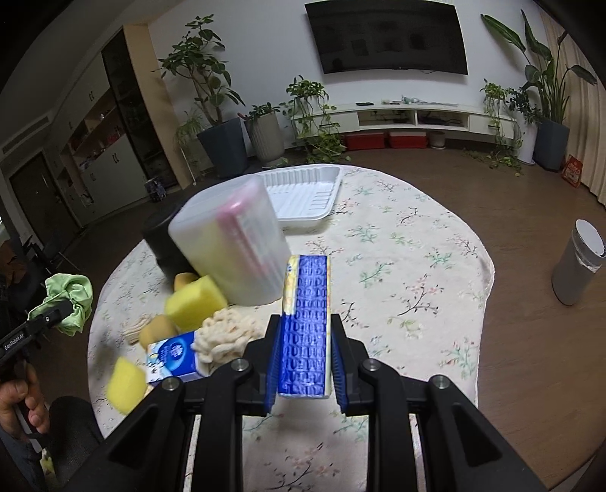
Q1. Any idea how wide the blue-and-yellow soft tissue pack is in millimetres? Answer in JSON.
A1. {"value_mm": 23}

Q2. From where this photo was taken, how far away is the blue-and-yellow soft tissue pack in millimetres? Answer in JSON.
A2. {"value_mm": 105}

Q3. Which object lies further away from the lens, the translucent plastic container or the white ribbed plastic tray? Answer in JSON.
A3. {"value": "white ribbed plastic tray"}

